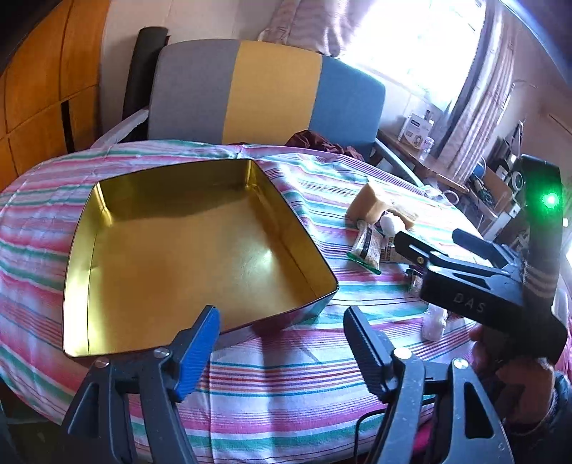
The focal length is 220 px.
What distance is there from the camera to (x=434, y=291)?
109 millimetres

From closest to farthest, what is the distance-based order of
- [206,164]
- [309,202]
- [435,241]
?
1. [206,164]
2. [309,202]
3. [435,241]

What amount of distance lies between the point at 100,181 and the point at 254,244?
10.73 inches

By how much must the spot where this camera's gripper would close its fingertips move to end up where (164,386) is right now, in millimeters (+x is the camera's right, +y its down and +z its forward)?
(-39, 12, -74)

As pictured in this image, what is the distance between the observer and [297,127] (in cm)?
90.4

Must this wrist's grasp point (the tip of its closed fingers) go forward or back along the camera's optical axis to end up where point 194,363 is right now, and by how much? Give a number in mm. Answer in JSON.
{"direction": "back", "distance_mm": 53}

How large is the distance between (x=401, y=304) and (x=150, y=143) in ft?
2.037

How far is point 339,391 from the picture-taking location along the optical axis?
0.617 feet

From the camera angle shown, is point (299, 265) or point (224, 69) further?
point (224, 69)

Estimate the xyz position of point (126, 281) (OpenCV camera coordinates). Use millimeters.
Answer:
(-187, 39, 217)

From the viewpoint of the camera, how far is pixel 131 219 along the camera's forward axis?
280 mm

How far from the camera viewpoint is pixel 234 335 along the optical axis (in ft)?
0.584

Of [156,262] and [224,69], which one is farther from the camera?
[224,69]

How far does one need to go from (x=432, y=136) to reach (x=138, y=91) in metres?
1.957

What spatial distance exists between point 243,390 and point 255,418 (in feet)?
0.103

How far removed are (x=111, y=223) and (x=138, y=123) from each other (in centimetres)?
73.7

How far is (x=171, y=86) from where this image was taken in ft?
2.266

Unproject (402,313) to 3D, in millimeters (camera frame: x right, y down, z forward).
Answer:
(176, 94, 277)

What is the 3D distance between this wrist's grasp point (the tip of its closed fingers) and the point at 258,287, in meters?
0.130

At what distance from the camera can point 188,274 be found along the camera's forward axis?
247 mm

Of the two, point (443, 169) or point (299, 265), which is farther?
point (443, 169)

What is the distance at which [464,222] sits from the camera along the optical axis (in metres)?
0.632

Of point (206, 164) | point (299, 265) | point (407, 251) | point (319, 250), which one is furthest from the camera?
point (206, 164)

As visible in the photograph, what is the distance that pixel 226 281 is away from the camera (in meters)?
0.254

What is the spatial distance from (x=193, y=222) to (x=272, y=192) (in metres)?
0.125

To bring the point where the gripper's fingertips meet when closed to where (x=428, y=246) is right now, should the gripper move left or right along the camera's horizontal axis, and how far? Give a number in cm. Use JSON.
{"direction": "right", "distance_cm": 10.2}

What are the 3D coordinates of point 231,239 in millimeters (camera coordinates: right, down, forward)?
(-69, -14, 298)
